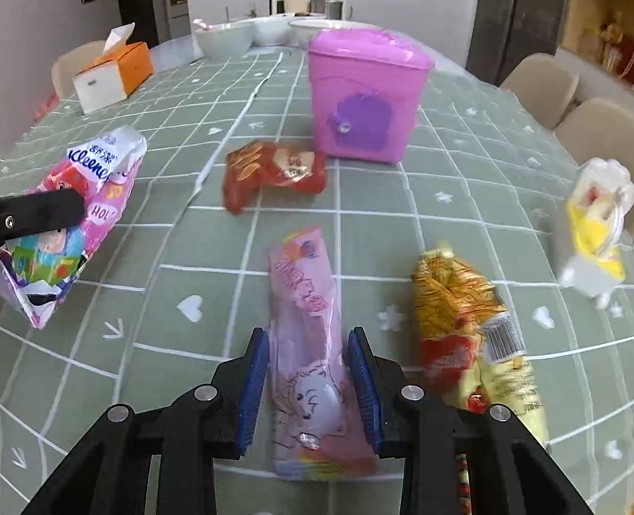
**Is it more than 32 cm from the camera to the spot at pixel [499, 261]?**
no

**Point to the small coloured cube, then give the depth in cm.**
not in this picture

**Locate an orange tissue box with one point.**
[113, 74]

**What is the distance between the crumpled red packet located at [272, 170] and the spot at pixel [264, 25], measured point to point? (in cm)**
50.1

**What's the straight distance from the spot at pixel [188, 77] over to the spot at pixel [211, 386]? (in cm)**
46.8

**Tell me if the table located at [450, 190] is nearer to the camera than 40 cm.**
yes

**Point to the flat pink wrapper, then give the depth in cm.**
[311, 349], 11.2 cm

